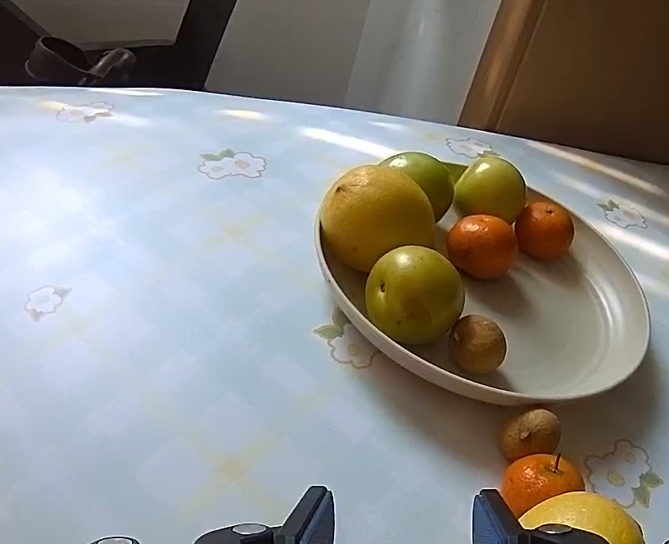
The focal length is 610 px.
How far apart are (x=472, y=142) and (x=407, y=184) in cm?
22.1

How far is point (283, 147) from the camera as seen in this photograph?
434 millimetres

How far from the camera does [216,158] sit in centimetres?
40.8

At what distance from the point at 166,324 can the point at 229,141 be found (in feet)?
0.601

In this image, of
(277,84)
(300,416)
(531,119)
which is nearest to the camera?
(300,416)

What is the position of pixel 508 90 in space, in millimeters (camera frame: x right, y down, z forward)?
(159, -175, 547)

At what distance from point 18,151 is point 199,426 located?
0.257m

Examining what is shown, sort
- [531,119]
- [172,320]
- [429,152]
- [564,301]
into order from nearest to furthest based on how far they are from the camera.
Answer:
[172,320] < [564,301] < [429,152] < [531,119]

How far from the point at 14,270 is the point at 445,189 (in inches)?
9.75

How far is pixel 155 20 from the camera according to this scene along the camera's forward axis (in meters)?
1.007

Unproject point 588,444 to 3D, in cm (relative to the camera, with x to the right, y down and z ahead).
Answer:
(12.5, 8.3, 27.5)

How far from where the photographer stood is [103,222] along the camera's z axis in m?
0.338

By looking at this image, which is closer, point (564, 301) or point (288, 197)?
point (564, 301)

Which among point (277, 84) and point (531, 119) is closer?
point (531, 119)

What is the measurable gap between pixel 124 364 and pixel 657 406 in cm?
28.2

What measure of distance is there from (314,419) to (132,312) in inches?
4.15

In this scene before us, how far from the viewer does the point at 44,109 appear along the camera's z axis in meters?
0.429

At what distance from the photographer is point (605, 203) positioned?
47.2cm

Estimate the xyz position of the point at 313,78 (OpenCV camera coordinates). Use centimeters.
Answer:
(-4.6, -37.1, 113.4)

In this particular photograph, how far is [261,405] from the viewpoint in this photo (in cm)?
26.2

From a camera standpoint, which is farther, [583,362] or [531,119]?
[531,119]

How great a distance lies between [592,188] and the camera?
1.597ft

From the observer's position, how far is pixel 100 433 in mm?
236
